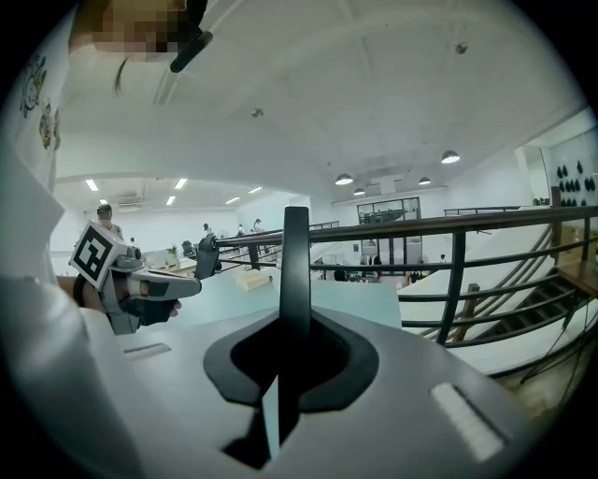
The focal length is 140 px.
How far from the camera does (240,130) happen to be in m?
2.34

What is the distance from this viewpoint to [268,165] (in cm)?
325.8

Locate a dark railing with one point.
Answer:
(448, 228)

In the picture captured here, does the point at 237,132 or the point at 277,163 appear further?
the point at 277,163

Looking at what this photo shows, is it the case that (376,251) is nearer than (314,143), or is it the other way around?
(314,143)

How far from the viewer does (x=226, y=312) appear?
1.711 feet

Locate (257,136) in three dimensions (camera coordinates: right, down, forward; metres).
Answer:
(-0.882, -2.174, 2.652)

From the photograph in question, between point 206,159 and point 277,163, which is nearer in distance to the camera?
point 206,159

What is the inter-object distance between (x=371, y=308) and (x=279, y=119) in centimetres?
349.0

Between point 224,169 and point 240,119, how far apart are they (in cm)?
106.7

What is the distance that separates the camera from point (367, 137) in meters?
3.34

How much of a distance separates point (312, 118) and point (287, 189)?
2.07 metres

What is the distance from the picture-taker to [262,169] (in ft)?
10.48

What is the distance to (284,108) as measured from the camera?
226.0cm

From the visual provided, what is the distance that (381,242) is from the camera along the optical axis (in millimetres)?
6783

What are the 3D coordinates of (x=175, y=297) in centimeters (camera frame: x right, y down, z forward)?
(-16.1, 8.2, 14.1)

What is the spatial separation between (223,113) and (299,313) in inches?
125.47

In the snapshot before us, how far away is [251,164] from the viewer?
2.94 m
